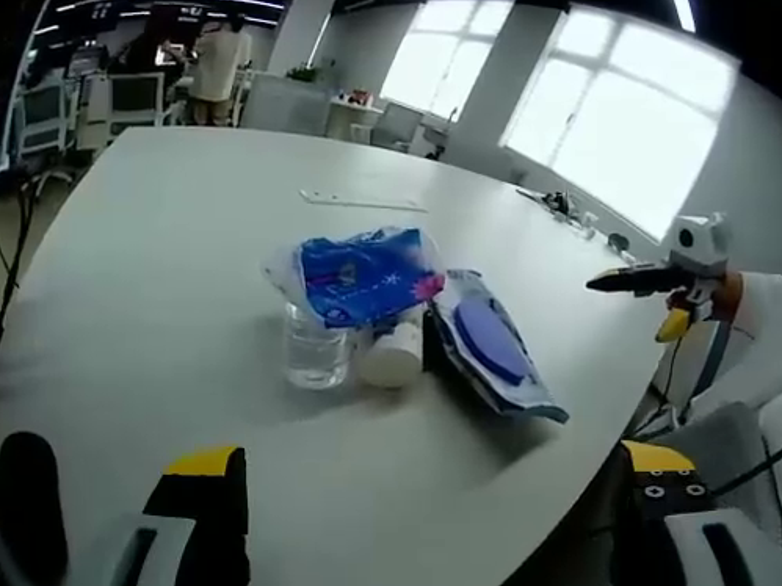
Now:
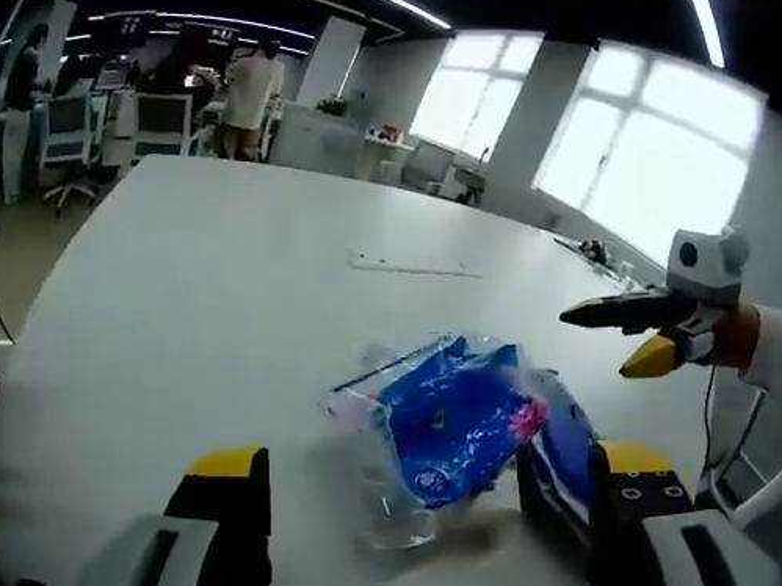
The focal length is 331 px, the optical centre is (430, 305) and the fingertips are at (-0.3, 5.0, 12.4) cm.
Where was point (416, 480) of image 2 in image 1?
[323, 312]
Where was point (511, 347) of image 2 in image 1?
[415, 232]
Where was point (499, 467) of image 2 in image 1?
[399, 317]
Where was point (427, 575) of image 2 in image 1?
[342, 416]
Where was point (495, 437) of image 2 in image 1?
[394, 290]
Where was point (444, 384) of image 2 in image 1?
[352, 248]
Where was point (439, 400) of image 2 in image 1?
[347, 257]
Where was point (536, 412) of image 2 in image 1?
[436, 281]
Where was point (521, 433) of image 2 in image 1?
[421, 295]
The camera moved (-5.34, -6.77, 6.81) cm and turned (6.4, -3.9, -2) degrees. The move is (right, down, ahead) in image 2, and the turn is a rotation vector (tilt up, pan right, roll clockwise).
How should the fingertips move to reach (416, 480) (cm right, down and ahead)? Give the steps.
In image 1: (323, 312)
Lens distortion: too large to triangulate
Estimated depth ~ 16.0 cm
Right of the camera ~ -0.8 cm
Down from the camera ~ 9.4 cm
From the fingertips = (right, down, depth) - fingertips = (-0.8, 9.4, 16.0) - (-0.3, 5.0, 12.4) = (-0.5, 4.4, 3.6) cm
Would the fingertips close on that exact spot? no
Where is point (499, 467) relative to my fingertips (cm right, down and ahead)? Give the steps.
In image 1: (399, 317)
Lens distortion: too large to triangulate
Estimated depth ~ 19.6 cm
Right of the camera ~ 4.5 cm
Down from the camera ~ 10.7 cm
From the fingertips = (right, down, depth) - fingertips = (4.5, 10.7, 19.6) - (-0.3, 5.0, 12.4) = (4.8, 5.7, 7.2) cm
Would the fingertips close on that exact spot? no
